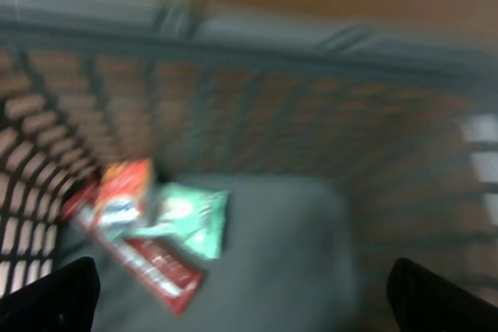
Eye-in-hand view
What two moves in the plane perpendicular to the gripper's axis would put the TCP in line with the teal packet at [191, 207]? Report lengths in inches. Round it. You'd move 2 inches to the left and 5 inches down.
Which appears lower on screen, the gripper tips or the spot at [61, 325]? In the image, the spot at [61, 325] appears lower than the gripper tips.
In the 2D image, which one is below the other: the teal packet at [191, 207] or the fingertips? In the 2D image, the fingertips are below the teal packet at [191, 207].
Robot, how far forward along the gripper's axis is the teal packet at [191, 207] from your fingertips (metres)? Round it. The teal packet at [191, 207] is 0.22 metres ahead.
